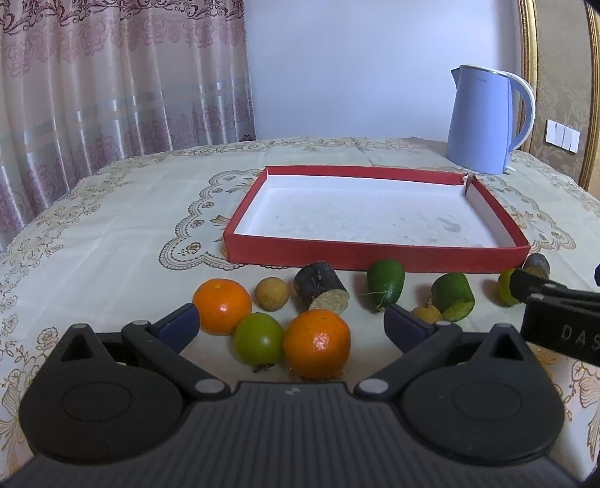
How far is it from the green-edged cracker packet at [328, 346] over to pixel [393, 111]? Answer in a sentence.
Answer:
I can't spot any green-edged cracker packet.
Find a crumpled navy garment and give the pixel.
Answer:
No crumpled navy garment in view, so I can't say.
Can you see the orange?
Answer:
Yep
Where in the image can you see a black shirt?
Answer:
I'd need a view that shows the black shirt, and this one doesn't.
